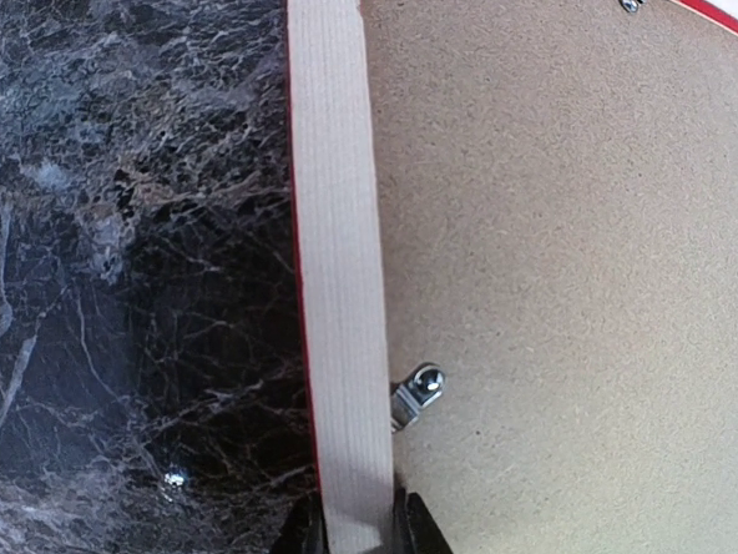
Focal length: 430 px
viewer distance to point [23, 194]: 8 cm
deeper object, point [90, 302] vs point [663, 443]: Point [663, 443]
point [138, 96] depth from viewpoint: 9 cm
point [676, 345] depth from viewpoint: 12 cm
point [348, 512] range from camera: 8 cm
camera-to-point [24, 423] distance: 8 cm
